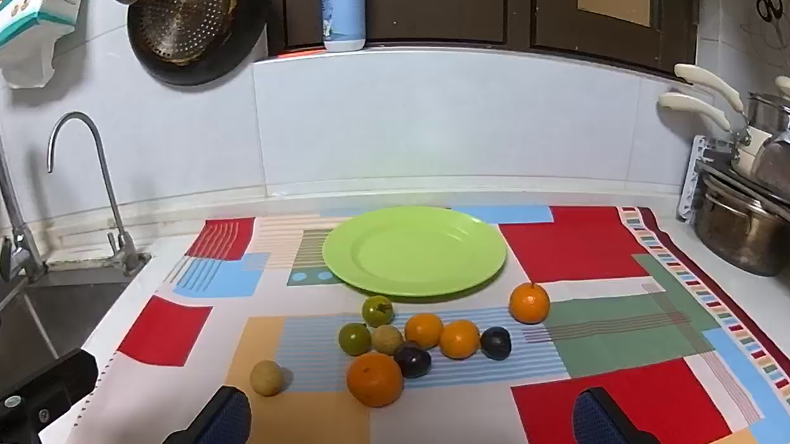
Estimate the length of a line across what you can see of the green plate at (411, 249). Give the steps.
Physical span: about 21.6 cm
Opposite edges: (323, 251), (506, 251)
Span in the image = 506 - 323 = 183 px
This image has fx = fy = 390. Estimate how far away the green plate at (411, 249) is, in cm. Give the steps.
Depth = focal length * physical span / span in the image = 390 * 21.6 / 183 = 46.0 cm
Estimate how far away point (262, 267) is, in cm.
46.2
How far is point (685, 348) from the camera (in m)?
0.324
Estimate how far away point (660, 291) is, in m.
0.410
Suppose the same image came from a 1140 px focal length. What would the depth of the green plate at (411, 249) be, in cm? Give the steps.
Depth = focal length * physical span / span in the image = 1140 * 21.6 / 183 = 134.6 cm
